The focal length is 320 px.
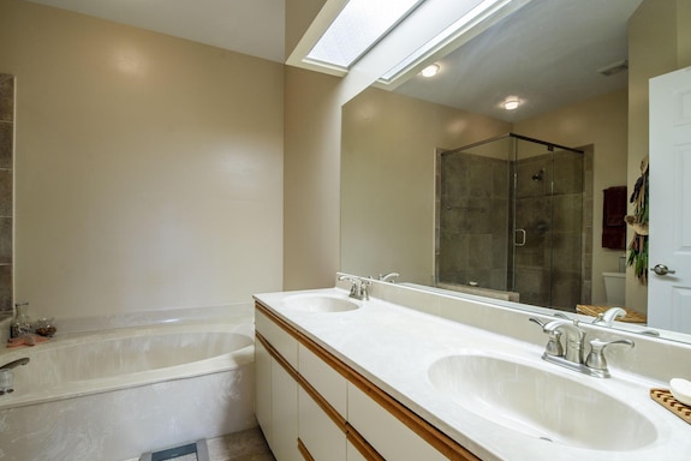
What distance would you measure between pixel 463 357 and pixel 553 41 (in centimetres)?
103

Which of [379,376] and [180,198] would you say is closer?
[379,376]

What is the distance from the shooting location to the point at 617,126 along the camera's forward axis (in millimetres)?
860

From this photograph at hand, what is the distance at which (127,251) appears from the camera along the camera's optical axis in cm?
231

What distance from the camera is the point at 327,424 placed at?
96 centimetres

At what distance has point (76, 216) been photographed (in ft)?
7.11

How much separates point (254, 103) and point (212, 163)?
66 cm

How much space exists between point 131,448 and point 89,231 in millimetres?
1469

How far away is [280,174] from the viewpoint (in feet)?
9.46

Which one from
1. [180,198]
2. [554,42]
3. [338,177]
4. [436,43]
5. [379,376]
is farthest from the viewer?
[180,198]

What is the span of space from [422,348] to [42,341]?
240 centimetres

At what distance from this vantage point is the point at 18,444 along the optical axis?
1384 mm

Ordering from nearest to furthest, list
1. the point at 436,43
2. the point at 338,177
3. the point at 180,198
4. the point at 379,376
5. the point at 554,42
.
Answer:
the point at 379,376 < the point at 554,42 < the point at 436,43 < the point at 338,177 < the point at 180,198

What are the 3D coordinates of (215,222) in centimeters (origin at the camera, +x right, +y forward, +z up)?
(-109, 262, 7)

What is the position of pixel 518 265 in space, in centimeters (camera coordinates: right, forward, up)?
(62, 117, -13)

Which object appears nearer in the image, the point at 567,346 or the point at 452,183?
the point at 567,346

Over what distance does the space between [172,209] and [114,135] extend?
0.65 metres

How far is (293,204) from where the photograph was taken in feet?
8.83

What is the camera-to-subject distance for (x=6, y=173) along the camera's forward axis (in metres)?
1.99

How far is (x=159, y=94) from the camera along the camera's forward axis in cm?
242

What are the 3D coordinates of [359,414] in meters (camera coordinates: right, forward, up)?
(0.04, 0.80, -0.47)

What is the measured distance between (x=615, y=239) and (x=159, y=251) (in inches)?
105

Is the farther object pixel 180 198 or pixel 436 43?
pixel 180 198
